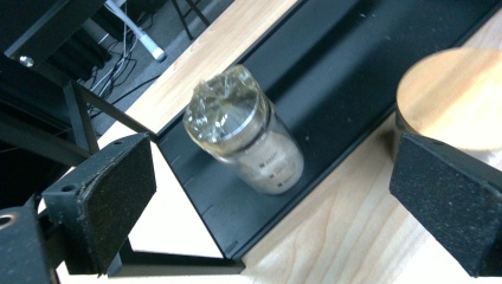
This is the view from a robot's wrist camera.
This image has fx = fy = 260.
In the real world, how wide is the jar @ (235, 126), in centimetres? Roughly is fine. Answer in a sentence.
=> The physical width of the jar @ (235, 126) comes out to 5 centimetres.
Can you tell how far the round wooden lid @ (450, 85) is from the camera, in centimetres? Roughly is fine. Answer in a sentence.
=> The z-distance from the camera to the round wooden lid @ (450, 85) is 15 centimetres.
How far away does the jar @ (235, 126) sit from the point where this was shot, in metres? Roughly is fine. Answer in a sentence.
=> The z-distance from the camera to the jar @ (235, 126) is 0.16 metres.
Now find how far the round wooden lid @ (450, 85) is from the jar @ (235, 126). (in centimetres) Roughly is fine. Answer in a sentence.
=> Measured point to point, the jar @ (235, 126) and the round wooden lid @ (450, 85) are 13 centimetres apart.
